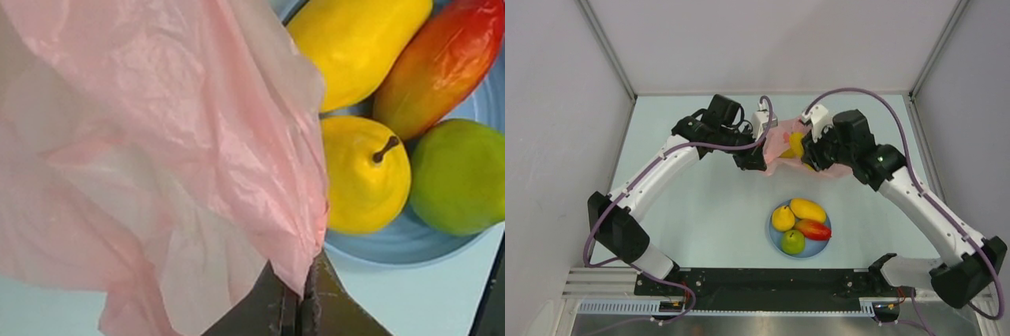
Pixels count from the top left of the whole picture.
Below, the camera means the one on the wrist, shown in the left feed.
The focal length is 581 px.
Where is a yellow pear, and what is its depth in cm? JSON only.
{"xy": [363, 175], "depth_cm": 30.2}
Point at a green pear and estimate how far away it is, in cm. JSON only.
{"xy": [467, 177], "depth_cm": 33.2}
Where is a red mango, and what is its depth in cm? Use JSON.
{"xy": [446, 61], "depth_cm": 34.4}
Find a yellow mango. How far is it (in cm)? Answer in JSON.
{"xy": [360, 31], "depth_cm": 33.0}
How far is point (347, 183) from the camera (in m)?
0.310
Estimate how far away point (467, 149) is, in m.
0.341
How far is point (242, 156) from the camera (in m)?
0.126
